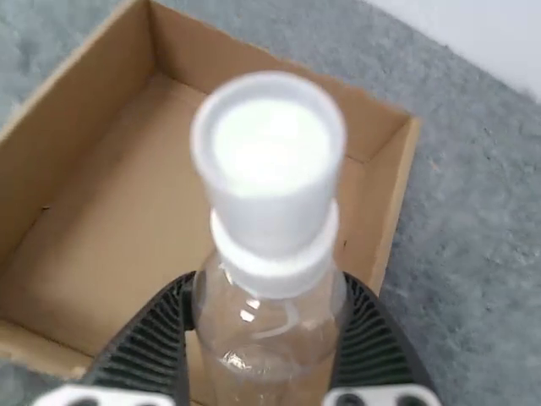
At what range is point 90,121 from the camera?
0.193 metres

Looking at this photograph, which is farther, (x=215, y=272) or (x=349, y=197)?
(x=349, y=197)

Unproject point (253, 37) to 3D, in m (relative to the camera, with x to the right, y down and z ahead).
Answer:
(-0.018, -0.115, 0.265)

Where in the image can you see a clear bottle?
(270,346)

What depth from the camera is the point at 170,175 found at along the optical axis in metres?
0.206

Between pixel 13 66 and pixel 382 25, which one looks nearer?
pixel 13 66

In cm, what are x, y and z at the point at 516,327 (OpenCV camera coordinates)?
(13.1, 6.8, 21.1)

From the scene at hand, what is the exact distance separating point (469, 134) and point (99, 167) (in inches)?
9.35

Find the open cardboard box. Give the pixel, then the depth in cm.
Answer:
(85, 211), 19.0 cm

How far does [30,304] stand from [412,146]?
7.39 inches

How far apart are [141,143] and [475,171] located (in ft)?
0.689

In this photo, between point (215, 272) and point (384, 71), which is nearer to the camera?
point (215, 272)

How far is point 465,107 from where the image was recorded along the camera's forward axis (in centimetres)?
27.6

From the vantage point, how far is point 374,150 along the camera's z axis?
222 millimetres

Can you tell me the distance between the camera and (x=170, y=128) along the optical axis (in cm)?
21.9

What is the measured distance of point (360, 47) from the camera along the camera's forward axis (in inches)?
11.10

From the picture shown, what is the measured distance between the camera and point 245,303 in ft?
0.305

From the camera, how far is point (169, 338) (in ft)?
0.296

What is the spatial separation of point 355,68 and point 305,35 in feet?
0.144
